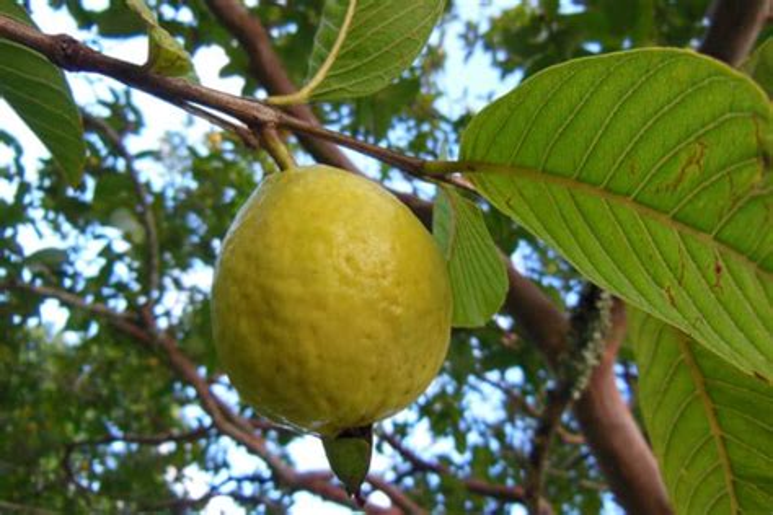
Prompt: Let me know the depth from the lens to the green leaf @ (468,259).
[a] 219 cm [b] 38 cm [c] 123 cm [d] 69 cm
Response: b

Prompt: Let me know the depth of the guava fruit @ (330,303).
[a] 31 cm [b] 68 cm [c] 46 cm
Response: a

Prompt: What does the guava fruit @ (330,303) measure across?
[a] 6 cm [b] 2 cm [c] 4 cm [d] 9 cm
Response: a

